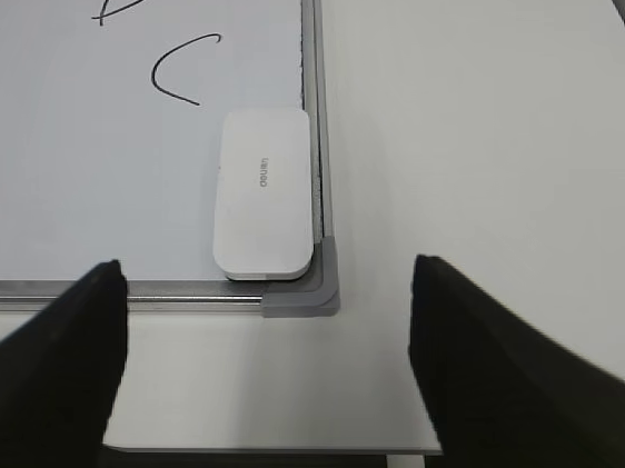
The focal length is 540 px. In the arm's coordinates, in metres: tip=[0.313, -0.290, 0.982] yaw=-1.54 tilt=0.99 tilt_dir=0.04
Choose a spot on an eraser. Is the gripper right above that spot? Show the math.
Eraser: pixel (266, 193)
Spot straight below the gripper: (270, 434)
Gap right in the image ≈ 0.001 m
Gap up in the image ≈ 0.136 m
Image right, in the arm's axes = (cos(yaw), sin(yaw)) = (cos(-1.54), sin(-1.54)) = (0.031, -1.000)
Image up, in the arm's axes = (-sin(yaw), cos(yaw)) = (1.000, 0.031)
Move = gap right × image right + gap up × image up = 0.001 × (0.031, -1.000) + 0.136 × (1.000, 0.031) = (0.136, 0.003) m
New position = tip + move = (0.313, -0.290) + (0.136, 0.003) = (0.449, -0.287) m
Distance to move = √(0.136² + 0.003²) = 0.136 m
Lined up (within 0.02 m)? 0.136 ≥ 0.02, so no
